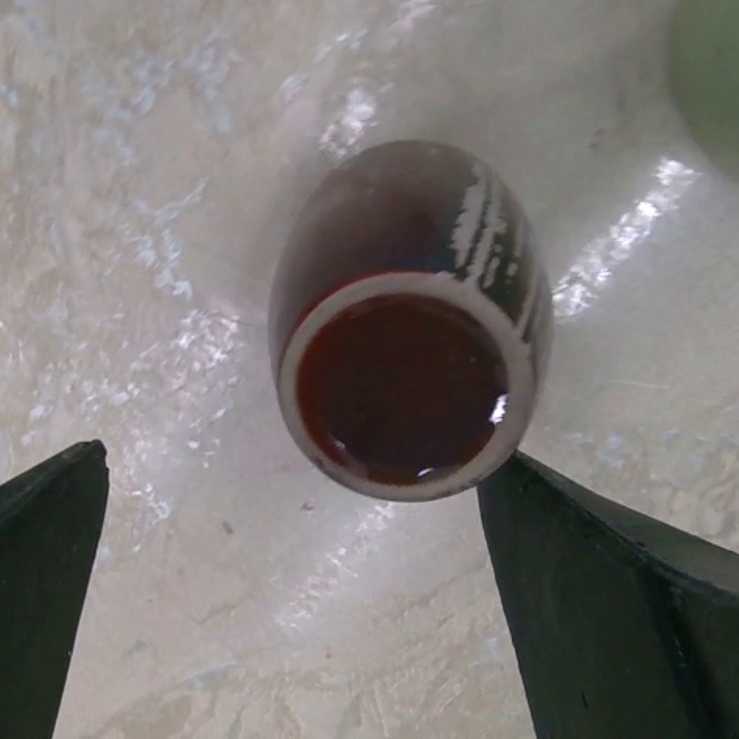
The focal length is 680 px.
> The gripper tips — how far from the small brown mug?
61 millimeters in a straight line.
